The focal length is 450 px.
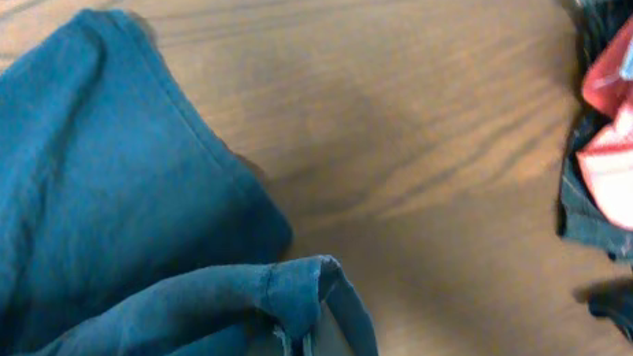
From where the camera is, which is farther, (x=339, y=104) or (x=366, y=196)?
(x=339, y=104)

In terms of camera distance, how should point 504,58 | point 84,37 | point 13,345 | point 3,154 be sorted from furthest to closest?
point 504,58 > point 84,37 > point 3,154 > point 13,345

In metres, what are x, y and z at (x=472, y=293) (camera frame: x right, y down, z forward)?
(0.109, 0.081, 0.317)

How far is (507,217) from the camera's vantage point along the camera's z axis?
13.39 inches

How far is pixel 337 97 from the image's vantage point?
0.372m

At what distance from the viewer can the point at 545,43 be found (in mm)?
402

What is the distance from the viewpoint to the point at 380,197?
34.1 cm

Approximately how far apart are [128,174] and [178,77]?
9.6 cm

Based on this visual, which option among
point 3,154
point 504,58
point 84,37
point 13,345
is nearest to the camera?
point 13,345

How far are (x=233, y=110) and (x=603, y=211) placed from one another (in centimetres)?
28.9

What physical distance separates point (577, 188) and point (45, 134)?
410 millimetres

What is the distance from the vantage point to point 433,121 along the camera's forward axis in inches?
14.47

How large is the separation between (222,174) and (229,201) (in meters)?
0.023

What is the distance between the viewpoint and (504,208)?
342mm

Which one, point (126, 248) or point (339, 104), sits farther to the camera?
point (339, 104)

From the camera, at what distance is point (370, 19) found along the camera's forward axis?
404mm

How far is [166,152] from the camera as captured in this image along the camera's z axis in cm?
34.2

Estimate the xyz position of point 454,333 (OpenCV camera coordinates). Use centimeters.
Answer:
(9.3, 10.6, 30.7)

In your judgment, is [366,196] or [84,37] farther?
[84,37]

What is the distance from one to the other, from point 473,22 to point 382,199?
193 mm

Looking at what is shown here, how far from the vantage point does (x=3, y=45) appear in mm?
375

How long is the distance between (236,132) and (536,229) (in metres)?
0.240

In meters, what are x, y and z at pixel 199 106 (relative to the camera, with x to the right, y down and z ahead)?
(-0.097, -0.059, 0.362)
